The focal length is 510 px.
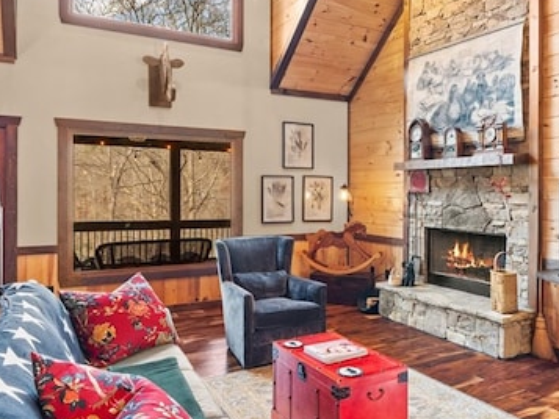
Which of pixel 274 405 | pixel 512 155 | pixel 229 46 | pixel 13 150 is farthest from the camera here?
pixel 229 46

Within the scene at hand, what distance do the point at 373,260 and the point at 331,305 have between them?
2.52 ft

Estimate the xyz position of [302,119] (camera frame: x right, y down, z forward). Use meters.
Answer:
(0.32, -1.15, 6.46)

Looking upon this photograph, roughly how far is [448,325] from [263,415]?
83.1 inches

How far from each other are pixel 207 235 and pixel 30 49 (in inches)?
106

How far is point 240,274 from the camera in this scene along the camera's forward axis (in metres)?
4.37

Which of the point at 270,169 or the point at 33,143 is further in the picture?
the point at 270,169

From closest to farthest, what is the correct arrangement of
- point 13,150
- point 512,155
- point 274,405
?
point 274,405, point 512,155, point 13,150

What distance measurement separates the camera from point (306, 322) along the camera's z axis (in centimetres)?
401

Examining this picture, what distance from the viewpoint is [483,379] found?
11.6 ft

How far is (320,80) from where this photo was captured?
6351mm

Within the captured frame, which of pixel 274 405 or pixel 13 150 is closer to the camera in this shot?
pixel 274 405

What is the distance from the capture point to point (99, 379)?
142 cm

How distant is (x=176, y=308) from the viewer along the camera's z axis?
577 centimetres

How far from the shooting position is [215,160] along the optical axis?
6323 millimetres

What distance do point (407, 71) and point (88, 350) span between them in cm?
435

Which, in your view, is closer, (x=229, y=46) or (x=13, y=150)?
(x=13, y=150)

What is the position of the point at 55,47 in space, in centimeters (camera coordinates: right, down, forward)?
(-221, -162, 522)

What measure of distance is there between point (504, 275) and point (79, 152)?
465 centimetres

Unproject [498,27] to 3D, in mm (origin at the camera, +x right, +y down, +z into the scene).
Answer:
(1950, -1618, 4352)

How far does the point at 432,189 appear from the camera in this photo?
5225mm

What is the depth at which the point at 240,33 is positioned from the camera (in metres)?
6.06

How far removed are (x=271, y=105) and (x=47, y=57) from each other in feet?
8.05
